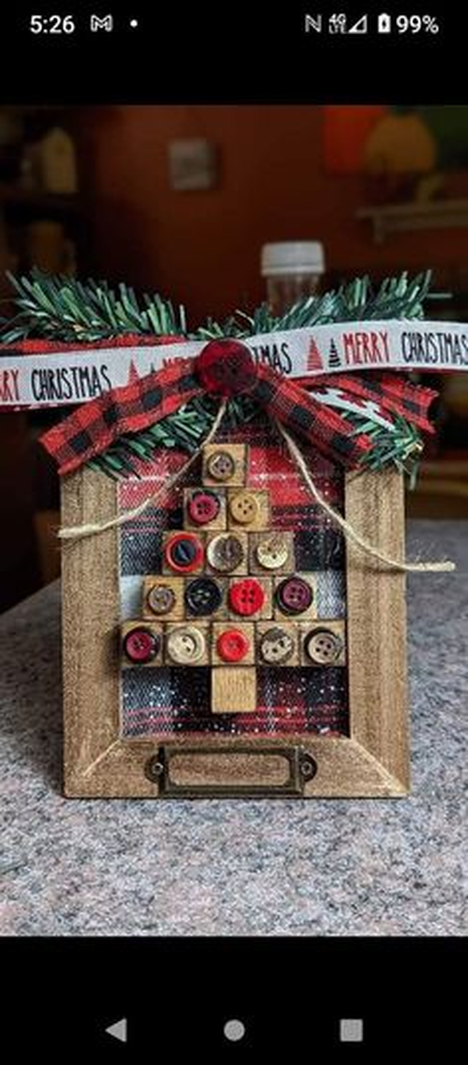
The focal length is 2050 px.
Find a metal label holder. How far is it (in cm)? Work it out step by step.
Position in the image: (231, 786)
Edges: (145, 772), (316, 772)
Apparent size = 316 - 145 = 171 px
Real size: about 6.6 cm
Distance from the camera = focal length * real size / apparent size = 2050 * 6.6 / 171 = 79.1 cm
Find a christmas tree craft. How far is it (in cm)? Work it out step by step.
Position in the image: (231, 591)
Edges: (215, 445), (242, 712)
Apparent size = sqrt((242 - 215)^2 + (712 - 445)^2) = 268 px
Real size: about 10.2 cm
Distance from the camera = focal length * real size / apparent size = 2050 * 10.2 / 268 = 78.0 cm
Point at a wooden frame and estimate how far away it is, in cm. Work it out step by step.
Position in the image: (324, 756)
Edges: (66, 669), (403, 669)
Apparent size = 403 - 66 = 337 px
Real size: about 13.1 cm
Distance from the camera = focal length * real size / apparent size = 2050 * 13.1 / 337 = 79.7 cm
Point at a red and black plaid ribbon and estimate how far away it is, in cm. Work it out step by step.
Position in the image: (233, 379)
Edges: (42, 439), (431, 395)
Apparent size = sqrt((431 - 42)^2 + (439 - 395)^2) = 391 px
Real size: about 14.8 cm
Distance from the camera = focal length * real size / apparent size = 2050 * 14.8 / 391 = 77.6 cm
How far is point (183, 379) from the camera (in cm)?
77.7
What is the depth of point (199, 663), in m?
0.779
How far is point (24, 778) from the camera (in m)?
0.833
